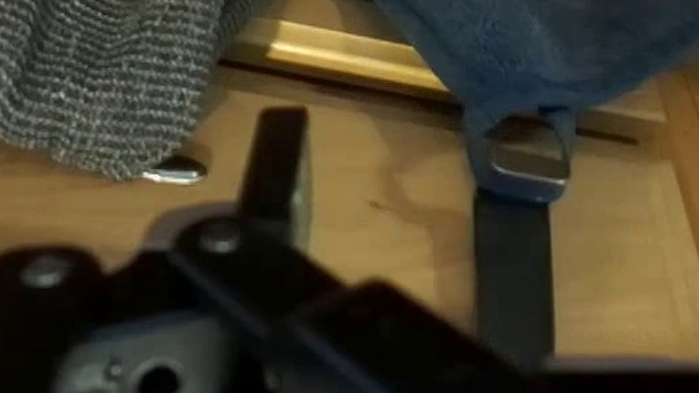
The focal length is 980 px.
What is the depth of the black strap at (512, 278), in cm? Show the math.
Real span ≈ 2.3 cm
Edge pixels: (476, 279), (552, 278)
Span in pixels = √((552 - 476)² + (279 - 278)²) = 76 px
Distance = focal length × real span / span in pixels = 980 × 2.3 / 76 = 29.7 cm
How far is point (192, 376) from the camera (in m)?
0.12
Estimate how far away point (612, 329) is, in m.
0.29
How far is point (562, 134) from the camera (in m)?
0.32
